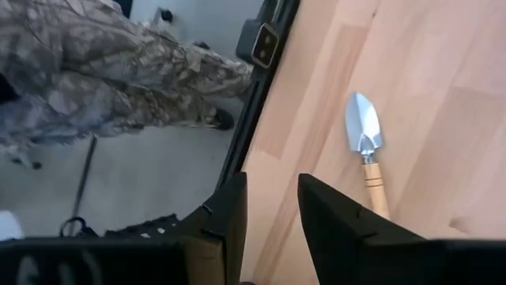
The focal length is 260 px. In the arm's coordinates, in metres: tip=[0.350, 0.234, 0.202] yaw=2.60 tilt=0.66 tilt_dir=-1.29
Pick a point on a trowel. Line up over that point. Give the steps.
Trowel: at (364, 150)
Spot straight below the gripper: (351, 170)
Offset right in the image ≈ 0.014 m
Offset up in the image ≈ 0.023 m
Image right, in the arm's axes = (cos(yaw), sin(yaw)) = (cos(2.60), sin(2.60)) = (-0.857, 0.516)
Image up, in the arm's axes = (-sin(yaw), cos(yaw)) = (-0.516, -0.857)
Move = offset right · image right + offset up · image up = 0.014 · (-0.857, 0.516) + 0.023 · (-0.516, -0.857) = (-0.024, -0.012) m
New position = tip + move = (0.350, 0.234) + (-0.024, -0.012) = (0.326, 0.222) m
Length of the move = √((-0.024)² + (-0.012)²) = 0.027 m
Already lined up (within 0.02 m)? 0.027 ≥ 0.02, so no
